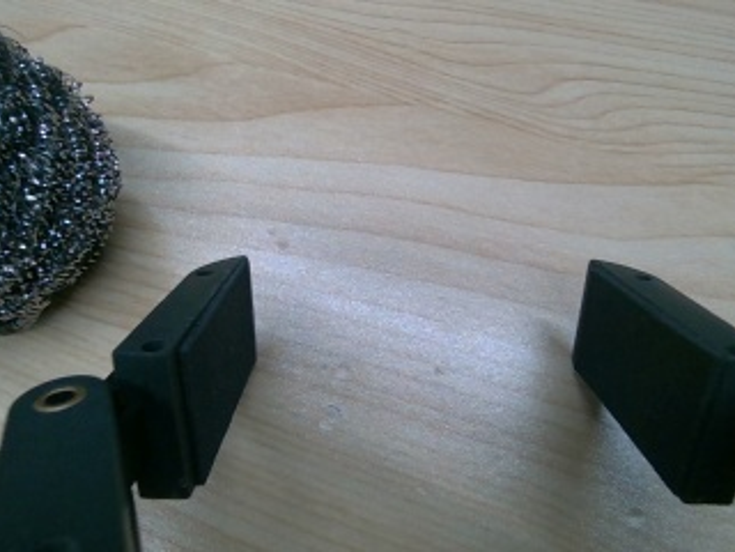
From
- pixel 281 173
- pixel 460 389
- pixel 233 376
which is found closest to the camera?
pixel 233 376

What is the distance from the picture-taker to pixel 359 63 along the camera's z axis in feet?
0.489

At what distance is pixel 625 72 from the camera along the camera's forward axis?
5.82 inches

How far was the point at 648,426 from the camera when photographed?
0.074 metres

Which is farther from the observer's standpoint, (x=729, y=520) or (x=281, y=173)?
(x=281, y=173)

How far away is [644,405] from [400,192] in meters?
0.075

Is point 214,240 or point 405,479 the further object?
point 214,240

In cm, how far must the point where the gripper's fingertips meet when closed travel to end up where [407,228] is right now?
2.0

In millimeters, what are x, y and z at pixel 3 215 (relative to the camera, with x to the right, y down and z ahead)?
(-62, -10, 85)

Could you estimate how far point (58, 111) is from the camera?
3.68 inches

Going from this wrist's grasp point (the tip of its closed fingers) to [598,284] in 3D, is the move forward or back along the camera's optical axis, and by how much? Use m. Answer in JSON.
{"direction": "back", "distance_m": 0.027}

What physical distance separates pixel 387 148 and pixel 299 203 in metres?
0.029

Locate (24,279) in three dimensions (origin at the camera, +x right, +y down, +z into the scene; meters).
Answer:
(-0.063, 0.001, 0.091)

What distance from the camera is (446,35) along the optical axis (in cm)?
15.5

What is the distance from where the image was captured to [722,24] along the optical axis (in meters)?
0.158

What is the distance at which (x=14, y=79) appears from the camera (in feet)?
0.287

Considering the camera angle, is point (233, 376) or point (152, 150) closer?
point (233, 376)

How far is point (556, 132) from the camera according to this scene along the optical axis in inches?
5.39

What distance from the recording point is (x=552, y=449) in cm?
9.8

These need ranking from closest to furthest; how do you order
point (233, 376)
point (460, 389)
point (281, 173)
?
point (233, 376), point (460, 389), point (281, 173)

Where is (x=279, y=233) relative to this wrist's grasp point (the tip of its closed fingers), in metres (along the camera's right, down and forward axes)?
(-0.032, -0.017, 0.009)

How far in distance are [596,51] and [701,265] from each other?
75 mm

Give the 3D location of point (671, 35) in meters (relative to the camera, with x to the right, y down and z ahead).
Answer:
(0.096, -0.076, 0.156)

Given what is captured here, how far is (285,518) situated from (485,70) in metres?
0.130

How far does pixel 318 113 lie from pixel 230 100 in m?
0.026

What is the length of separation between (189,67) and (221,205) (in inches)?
2.08

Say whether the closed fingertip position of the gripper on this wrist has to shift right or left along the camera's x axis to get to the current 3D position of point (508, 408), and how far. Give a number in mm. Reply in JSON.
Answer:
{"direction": "right", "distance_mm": 19}
